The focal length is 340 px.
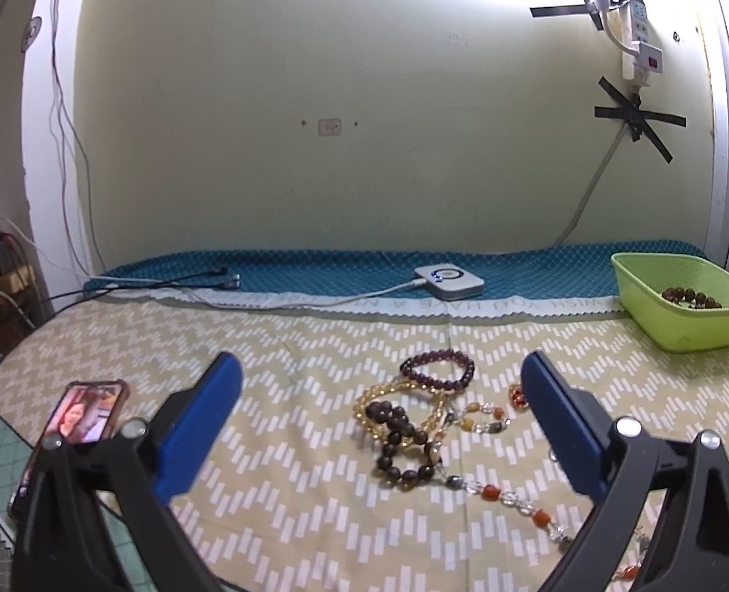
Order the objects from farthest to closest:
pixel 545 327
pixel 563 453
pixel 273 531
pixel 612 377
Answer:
1. pixel 545 327
2. pixel 612 377
3. pixel 273 531
4. pixel 563 453

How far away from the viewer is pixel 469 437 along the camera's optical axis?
0.641 ft

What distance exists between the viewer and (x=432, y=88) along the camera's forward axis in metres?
0.40

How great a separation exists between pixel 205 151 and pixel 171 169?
0.08 m

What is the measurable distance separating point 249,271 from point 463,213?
0.33 m

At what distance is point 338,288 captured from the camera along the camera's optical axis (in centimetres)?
43.5

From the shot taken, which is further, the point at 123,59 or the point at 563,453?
the point at 123,59

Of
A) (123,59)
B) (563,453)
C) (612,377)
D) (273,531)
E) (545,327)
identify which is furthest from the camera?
(123,59)

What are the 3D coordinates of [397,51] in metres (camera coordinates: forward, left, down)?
(0.383, -0.043, -0.336)

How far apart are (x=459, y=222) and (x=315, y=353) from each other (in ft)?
1.00

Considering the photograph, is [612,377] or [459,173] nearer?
[612,377]

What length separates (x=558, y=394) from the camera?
79 millimetres

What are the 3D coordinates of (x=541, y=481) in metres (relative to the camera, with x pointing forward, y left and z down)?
(0.153, -0.097, 0.107)

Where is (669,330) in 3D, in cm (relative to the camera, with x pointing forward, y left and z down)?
(21.2, -26.8, 3.8)

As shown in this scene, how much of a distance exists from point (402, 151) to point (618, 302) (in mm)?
350

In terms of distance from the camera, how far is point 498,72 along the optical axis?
1.246ft

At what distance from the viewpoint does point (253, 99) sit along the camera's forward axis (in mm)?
428

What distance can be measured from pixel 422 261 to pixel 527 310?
0.639 feet

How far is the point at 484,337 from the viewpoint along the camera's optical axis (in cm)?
30.0

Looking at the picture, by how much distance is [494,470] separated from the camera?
0.17 m

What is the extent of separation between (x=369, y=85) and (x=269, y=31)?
0.598 feet

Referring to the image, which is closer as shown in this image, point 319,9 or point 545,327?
point 545,327

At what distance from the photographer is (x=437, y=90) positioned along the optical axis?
403 millimetres
